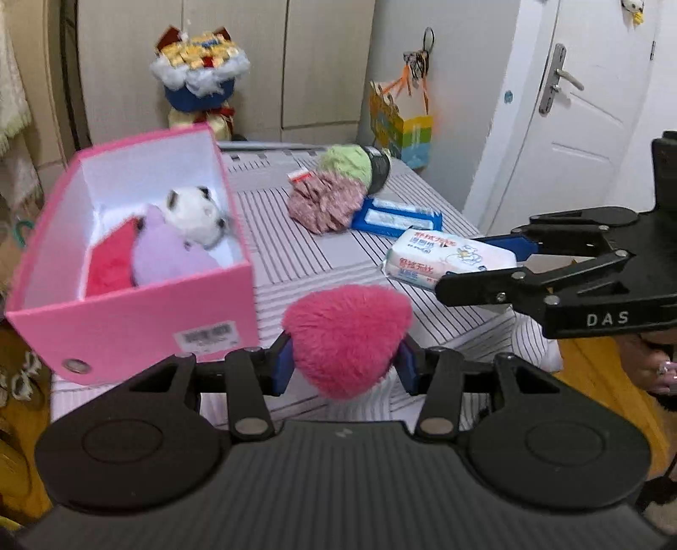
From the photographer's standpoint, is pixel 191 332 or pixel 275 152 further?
pixel 275 152

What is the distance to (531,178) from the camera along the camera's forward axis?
2.852 ft

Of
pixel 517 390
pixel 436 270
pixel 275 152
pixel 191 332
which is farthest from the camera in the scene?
pixel 275 152

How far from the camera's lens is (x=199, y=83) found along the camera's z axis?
639 millimetres

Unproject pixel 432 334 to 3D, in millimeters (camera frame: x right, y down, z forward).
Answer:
(96, 77, 319)

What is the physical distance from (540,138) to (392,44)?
25.24 inches

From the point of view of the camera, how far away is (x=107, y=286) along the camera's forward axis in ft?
0.885

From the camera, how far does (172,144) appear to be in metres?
0.372

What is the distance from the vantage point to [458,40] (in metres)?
0.698

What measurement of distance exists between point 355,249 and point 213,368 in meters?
0.325

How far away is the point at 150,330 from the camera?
0.200 metres

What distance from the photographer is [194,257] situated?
30.1 centimetres

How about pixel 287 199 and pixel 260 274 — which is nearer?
pixel 260 274

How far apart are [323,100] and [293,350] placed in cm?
121.1

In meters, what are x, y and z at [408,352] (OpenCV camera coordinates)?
(0.027, 0.037, 0.124)

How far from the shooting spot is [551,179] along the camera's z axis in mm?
906

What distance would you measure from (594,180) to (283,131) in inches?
52.52

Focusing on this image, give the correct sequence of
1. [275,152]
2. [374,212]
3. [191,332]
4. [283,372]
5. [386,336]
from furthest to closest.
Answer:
1. [275,152]
2. [374,212]
3. [191,332]
4. [386,336]
5. [283,372]

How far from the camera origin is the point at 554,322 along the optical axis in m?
0.113

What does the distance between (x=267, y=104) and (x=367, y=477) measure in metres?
1.204

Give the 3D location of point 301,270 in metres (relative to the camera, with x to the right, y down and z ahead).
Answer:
(-0.047, 0.012, 0.367)

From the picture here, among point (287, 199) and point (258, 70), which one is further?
point (258, 70)

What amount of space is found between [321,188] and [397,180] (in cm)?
22.1
